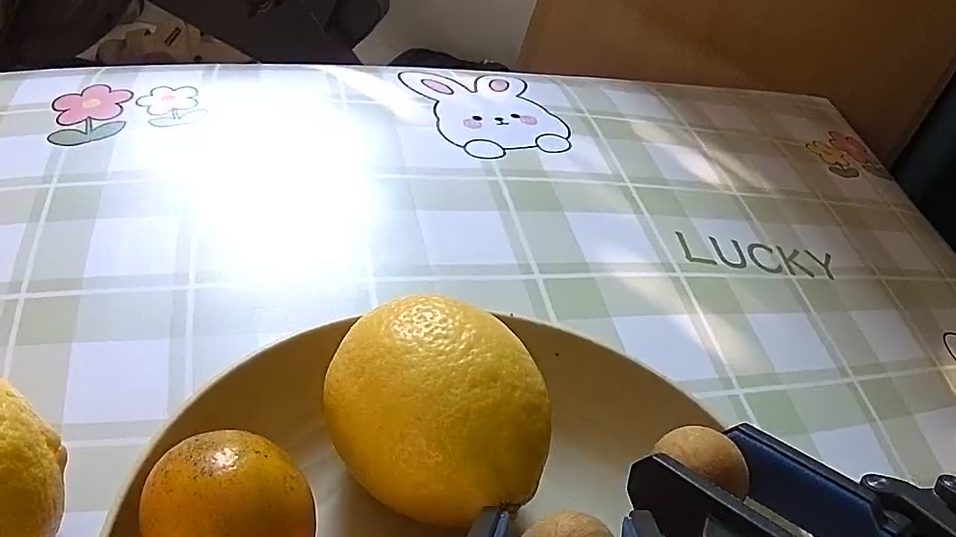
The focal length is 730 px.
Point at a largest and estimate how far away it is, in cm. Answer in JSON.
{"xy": [437, 411], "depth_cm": 15.8}
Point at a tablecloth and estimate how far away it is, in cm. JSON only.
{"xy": [102, 407], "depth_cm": 17.8}
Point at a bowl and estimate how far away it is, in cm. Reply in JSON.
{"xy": [609, 402], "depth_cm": 22.1}
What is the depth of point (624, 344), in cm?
25.8
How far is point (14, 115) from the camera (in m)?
0.238
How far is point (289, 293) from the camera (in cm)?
22.7
